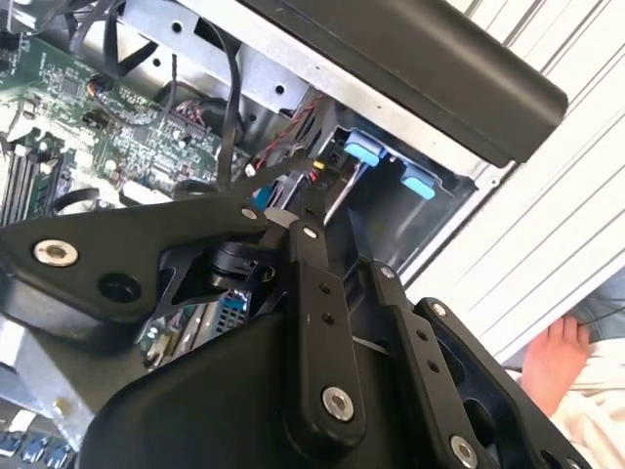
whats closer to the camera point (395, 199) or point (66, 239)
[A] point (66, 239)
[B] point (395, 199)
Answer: A
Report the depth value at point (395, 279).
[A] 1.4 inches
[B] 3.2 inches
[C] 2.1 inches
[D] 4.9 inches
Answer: D
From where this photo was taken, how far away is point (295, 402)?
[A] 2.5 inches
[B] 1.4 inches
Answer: A
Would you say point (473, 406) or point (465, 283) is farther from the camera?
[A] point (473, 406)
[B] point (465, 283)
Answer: B
